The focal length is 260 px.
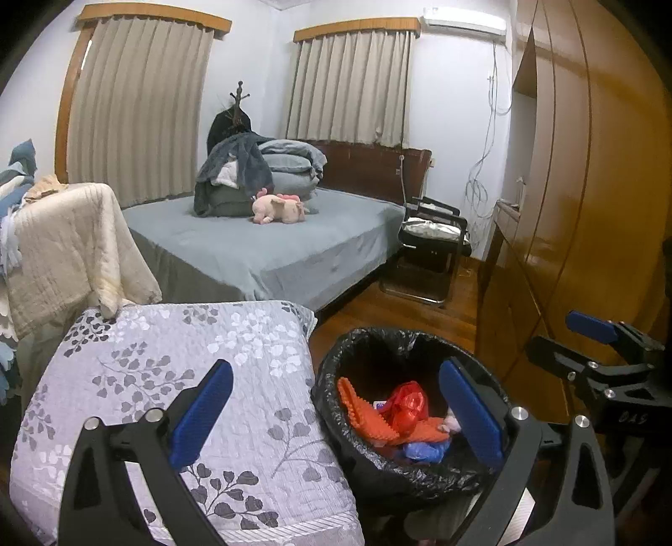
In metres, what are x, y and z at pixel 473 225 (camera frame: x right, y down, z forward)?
(1.297, -0.570, 2.133)

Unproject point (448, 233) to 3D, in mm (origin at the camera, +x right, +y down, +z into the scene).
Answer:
(697, -328, 1466)

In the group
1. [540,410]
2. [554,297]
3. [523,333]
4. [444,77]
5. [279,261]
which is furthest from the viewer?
[444,77]

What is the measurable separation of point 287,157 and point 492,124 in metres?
1.908

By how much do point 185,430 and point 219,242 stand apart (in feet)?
3.413

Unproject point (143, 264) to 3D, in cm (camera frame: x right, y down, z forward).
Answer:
(-55.5, -6.2, 58.7)

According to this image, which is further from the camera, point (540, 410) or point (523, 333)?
point (523, 333)

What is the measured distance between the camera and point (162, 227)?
1154 mm

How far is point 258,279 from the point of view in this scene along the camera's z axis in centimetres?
81.8

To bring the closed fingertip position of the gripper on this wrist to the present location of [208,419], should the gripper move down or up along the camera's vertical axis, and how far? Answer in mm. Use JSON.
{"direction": "down", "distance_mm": 20}

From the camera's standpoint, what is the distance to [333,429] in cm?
28.9

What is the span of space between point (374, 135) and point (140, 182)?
2356 millimetres

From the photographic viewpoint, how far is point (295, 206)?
4.334 feet

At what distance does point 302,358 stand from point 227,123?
2.911 meters

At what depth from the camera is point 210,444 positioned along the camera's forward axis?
263 millimetres

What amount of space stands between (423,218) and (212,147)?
7.729ft

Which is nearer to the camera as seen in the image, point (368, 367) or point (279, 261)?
point (368, 367)

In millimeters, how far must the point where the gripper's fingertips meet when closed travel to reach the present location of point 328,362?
274

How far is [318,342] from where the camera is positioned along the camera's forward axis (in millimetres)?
1225

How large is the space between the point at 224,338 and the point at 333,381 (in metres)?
0.234

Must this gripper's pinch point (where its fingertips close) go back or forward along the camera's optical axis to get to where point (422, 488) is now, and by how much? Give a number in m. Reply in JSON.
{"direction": "forward", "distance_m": 0.080}

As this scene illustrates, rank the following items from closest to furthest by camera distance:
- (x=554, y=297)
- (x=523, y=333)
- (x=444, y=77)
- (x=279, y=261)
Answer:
1. (x=554, y=297)
2. (x=523, y=333)
3. (x=279, y=261)
4. (x=444, y=77)

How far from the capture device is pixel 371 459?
25.0cm

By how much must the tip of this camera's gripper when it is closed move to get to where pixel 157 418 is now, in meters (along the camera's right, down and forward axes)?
(-0.061, 0.011, -0.067)

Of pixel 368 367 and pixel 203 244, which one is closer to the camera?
pixel 368 367

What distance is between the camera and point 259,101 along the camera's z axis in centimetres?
257.5

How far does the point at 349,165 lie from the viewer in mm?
2461
